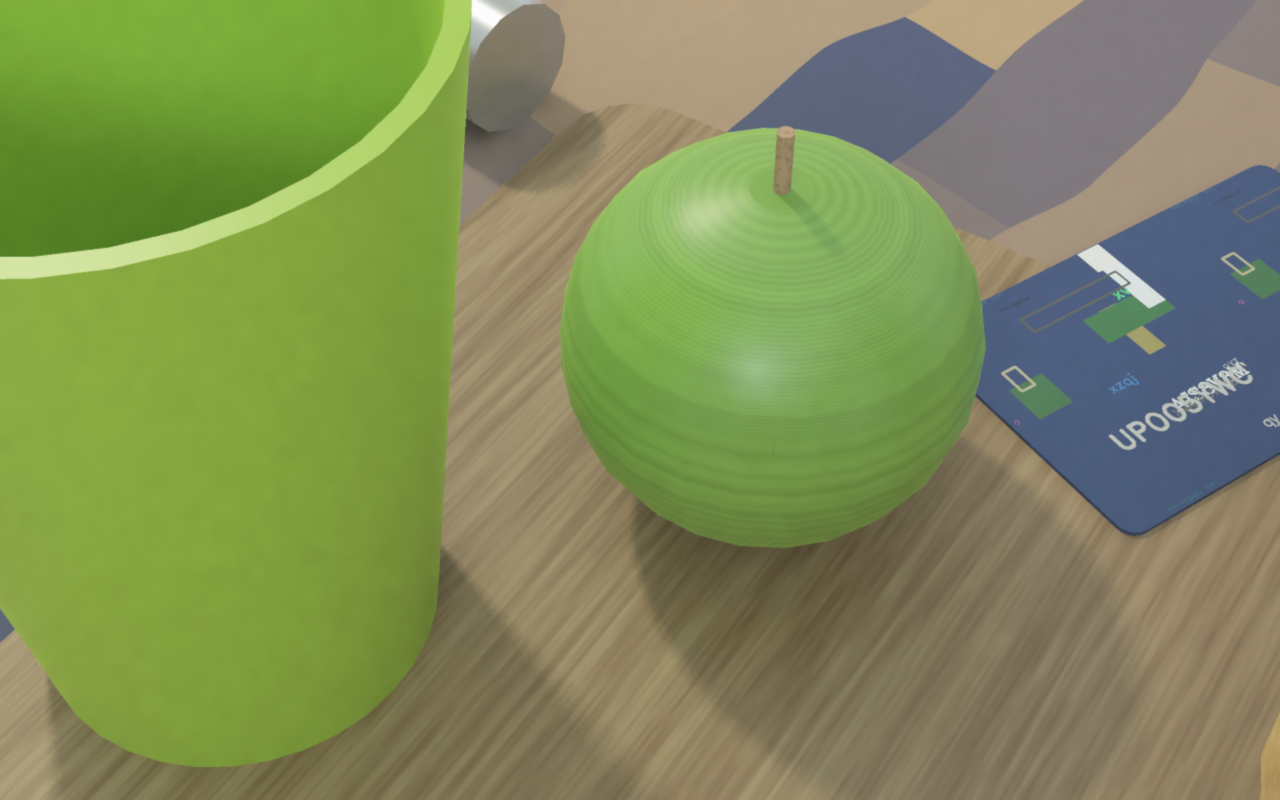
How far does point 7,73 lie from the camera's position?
9.33 inches

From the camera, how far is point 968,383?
0.845 ft

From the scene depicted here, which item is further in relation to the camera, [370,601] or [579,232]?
[579,232]

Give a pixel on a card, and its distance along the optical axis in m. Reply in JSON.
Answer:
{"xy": [1149, 355], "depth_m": 0.309}

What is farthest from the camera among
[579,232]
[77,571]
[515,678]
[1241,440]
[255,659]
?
[579,232]

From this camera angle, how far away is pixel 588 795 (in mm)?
252

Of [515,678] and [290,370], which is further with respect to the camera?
[515,678]

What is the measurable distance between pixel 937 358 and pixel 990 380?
59 millimetres

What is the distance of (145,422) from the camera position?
0.617 ft

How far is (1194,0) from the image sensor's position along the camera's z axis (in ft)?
1.26

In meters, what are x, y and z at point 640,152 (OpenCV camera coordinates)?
(0.000, -0.048, 0.348)

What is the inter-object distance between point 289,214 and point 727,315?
0.08m

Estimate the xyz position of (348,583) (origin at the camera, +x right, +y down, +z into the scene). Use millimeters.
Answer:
(-38, 24, 231)

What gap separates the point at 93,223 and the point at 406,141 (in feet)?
0.30

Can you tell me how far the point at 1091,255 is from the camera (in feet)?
1.07

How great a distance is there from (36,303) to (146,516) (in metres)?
0.04

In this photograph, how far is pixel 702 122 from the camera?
355 millimetres

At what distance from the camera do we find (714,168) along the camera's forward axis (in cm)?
25.5
